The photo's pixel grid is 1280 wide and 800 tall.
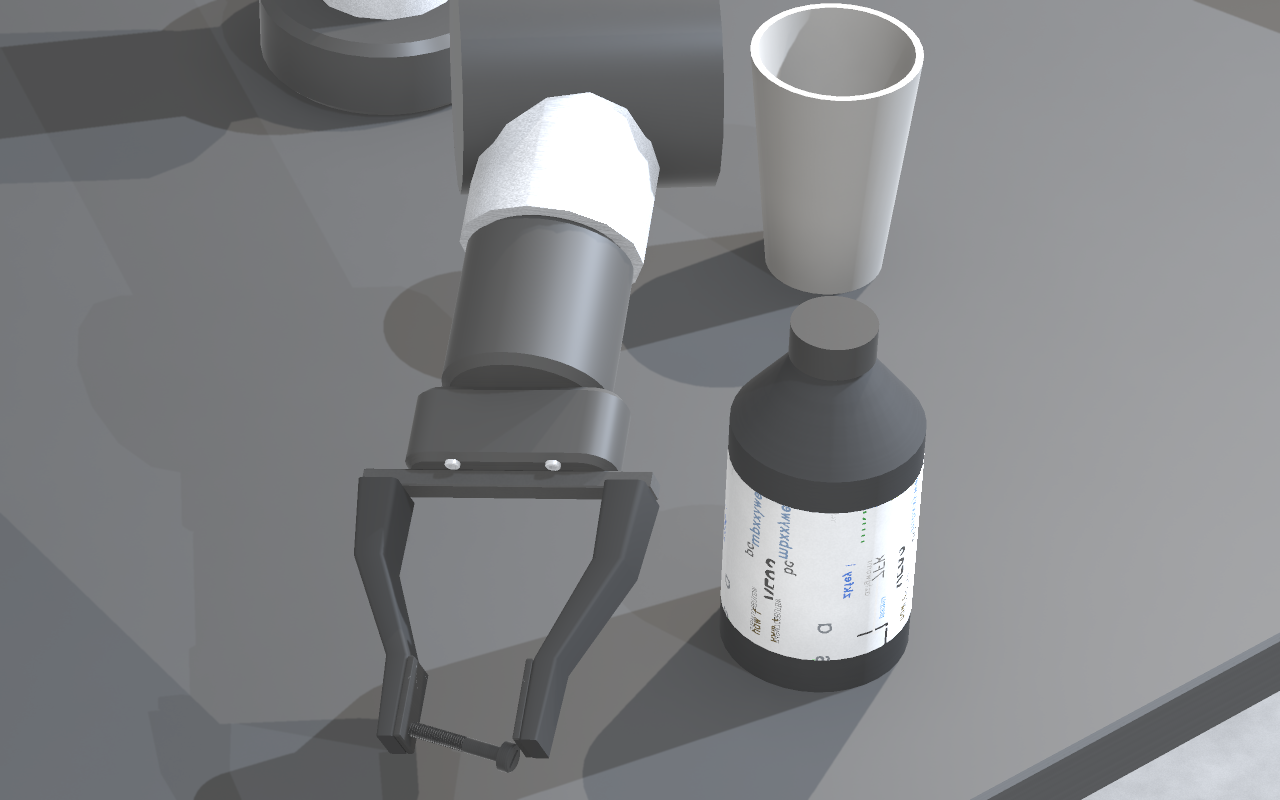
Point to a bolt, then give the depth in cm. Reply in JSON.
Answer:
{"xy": [498, 754], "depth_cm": 136.9}

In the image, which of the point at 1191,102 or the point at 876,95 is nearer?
the point at 876,95

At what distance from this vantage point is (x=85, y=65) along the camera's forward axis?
1840mm

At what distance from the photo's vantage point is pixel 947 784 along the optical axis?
4.969 feet

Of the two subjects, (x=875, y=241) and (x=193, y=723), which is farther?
(x=875, y=241)

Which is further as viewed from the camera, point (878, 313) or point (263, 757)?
point (878, 313)

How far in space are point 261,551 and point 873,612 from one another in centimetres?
22.8

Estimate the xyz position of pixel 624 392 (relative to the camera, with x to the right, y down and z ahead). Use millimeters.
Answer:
(-6, -3, 1678)

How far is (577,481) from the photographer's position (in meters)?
1.41

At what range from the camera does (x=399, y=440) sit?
1652mm

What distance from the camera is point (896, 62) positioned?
1.71m

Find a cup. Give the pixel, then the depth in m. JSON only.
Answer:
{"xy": [831, 139], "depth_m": 1.674}

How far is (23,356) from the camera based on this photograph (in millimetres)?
1686

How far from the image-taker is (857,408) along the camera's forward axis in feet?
4.89

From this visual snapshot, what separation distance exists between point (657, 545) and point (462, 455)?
0.21 metres

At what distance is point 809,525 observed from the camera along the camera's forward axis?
1502mm

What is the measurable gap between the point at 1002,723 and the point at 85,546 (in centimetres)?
33.7

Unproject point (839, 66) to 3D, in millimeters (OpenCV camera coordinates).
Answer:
(78, -130, 1724)

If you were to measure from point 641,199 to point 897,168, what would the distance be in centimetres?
27.2
